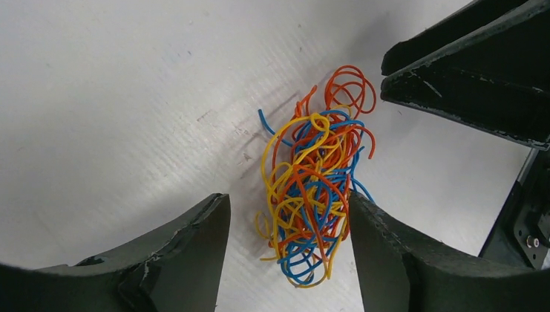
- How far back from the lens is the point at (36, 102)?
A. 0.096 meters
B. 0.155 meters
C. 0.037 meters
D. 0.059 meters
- B
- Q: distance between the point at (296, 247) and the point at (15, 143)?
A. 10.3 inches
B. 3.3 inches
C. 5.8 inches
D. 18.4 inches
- C
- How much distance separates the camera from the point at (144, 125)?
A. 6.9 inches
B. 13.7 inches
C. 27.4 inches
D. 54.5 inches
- A
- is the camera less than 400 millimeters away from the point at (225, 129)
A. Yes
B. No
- A
